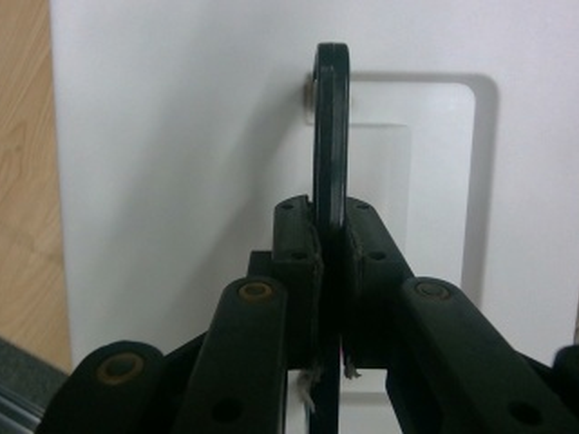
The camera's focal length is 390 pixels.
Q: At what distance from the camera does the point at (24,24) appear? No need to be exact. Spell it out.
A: twenty-nine centimetres
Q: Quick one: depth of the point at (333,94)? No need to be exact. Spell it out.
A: nine centimetres
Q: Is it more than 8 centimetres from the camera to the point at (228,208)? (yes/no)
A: yes
